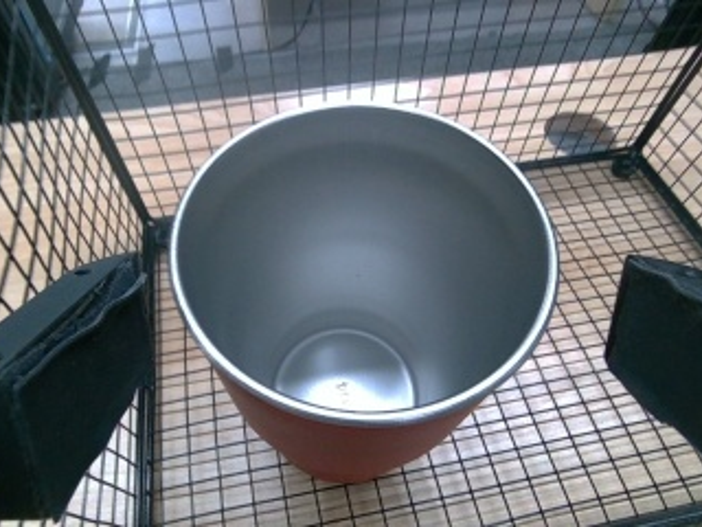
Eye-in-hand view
The spot at pixel (648, 253) and the spot at pixel (235, 334): distance in cm?

25.1 centimetres

Which of the spot at pixel (216, 306) and the spot at pixel (617, 471) is the camera farther from?

The spot at pixel (617, 471)

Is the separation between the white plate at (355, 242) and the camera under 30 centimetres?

I'd need a view that shows the white plate, and this one doesn't.

